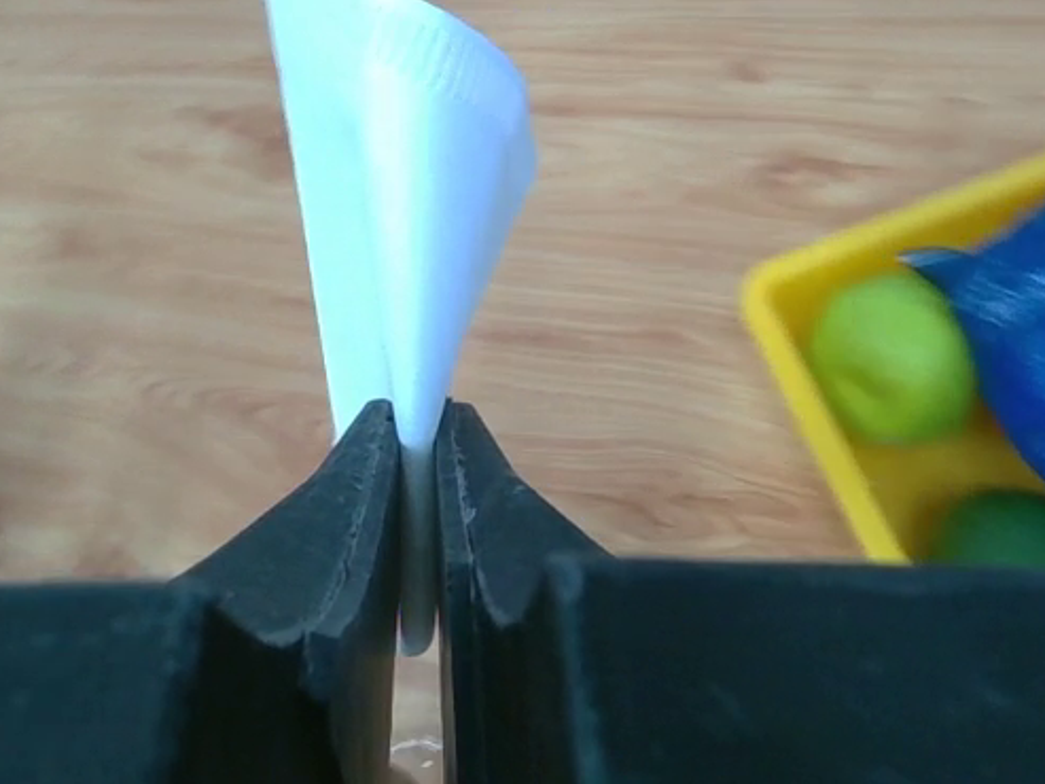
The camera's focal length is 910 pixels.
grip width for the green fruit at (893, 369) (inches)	2.2
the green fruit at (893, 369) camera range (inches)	13.8
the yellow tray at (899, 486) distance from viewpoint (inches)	15.4
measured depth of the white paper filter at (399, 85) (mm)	118
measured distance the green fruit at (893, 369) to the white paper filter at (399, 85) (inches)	11.9
